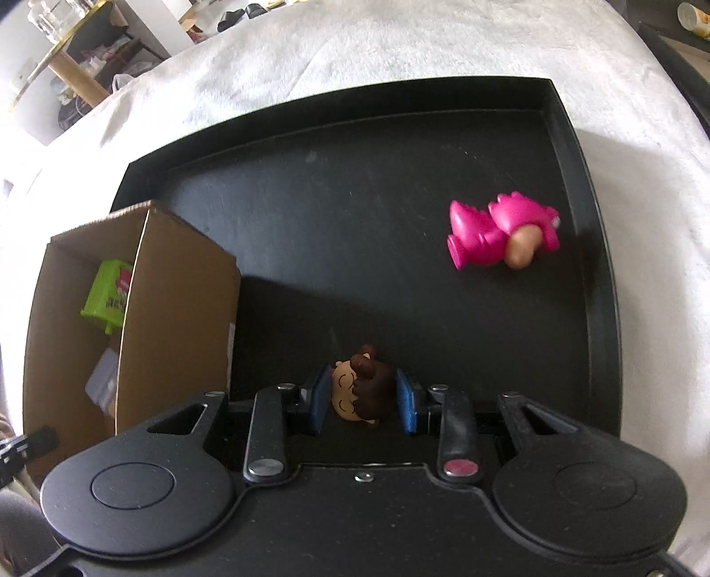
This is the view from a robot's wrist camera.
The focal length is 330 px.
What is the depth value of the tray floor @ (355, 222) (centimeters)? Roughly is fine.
Approx. 21cm.
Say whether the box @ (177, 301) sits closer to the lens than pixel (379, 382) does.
No.
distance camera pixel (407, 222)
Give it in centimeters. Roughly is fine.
Approx. 20cm.
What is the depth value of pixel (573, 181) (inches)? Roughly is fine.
Approx. 7in.
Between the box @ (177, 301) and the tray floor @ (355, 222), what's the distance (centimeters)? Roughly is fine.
Approx. 12cm.
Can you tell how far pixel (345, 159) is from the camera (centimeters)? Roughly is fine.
Approx. 23cm.
